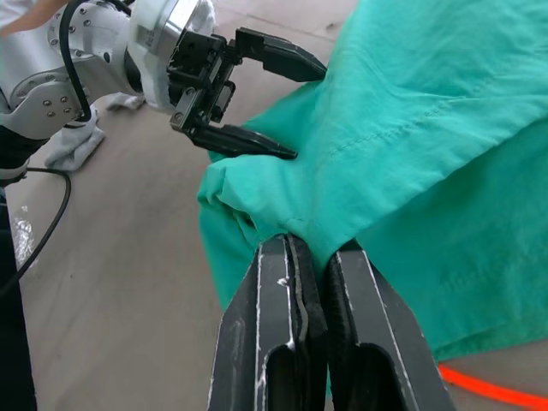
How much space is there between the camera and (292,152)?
21.3 centimetres

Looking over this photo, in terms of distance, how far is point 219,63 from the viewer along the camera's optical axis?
22.1 centimetres

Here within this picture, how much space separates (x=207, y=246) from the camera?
0.522ft

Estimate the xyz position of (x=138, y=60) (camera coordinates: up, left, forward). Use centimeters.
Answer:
(9.0, 8.5, 20.7)

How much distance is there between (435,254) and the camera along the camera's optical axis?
142mm

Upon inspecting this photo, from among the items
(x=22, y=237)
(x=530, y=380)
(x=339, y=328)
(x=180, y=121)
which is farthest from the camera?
(x=22, y=237)

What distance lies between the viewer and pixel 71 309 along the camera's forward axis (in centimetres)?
30.9

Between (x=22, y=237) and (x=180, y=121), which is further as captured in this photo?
(x=22, y=237)

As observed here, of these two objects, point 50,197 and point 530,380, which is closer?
point 530,380

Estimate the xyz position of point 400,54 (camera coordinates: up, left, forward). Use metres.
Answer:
(0.069, -0.059, 0.153)

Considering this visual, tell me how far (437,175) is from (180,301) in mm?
206

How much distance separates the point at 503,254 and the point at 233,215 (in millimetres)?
111

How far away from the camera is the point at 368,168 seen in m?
0.090

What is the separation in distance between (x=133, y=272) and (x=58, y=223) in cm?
17.6

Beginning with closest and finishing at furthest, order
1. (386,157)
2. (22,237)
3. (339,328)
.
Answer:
(339,328)
(386,157)
(22,237)

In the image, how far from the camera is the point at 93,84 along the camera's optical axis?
0.250m

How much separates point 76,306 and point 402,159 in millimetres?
325

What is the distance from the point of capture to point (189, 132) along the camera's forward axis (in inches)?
8.67

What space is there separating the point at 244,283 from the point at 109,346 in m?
0.251

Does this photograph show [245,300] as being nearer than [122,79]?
Yes

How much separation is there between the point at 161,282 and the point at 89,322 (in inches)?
3.41

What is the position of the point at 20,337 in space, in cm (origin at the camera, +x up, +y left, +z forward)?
(-12.4, 23.6, 30.6)

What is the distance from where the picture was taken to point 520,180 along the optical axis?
0.422ft
